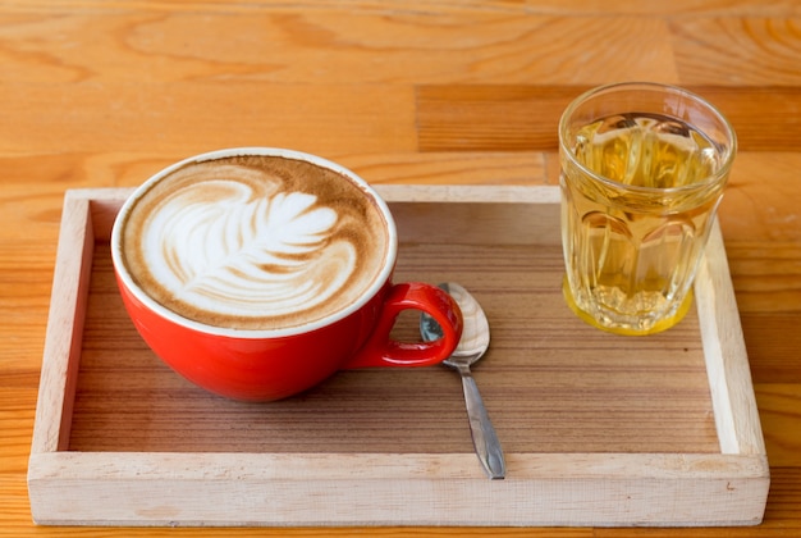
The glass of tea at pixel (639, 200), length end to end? I'd say 10.2 cm.
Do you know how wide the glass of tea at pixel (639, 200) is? Around 6.4 cm, I'd say.
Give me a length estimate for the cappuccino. My estimate is 10.3 cm.
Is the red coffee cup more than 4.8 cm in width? yes
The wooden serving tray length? Best guess, 27.3 cm.
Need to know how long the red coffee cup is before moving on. My estimate is 13.5 cm.
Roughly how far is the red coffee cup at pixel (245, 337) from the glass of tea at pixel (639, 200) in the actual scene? Best guess: 16.8 cm.
